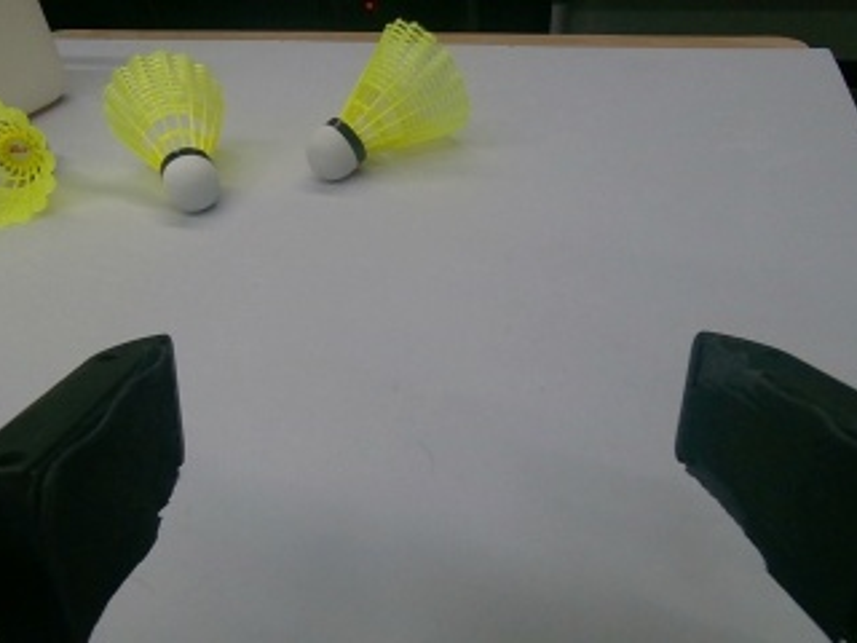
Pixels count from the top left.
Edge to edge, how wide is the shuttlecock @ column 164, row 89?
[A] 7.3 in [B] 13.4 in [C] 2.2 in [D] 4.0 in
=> [C] 2.2 in
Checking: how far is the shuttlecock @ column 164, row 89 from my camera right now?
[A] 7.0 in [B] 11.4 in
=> [B] 11.4 in
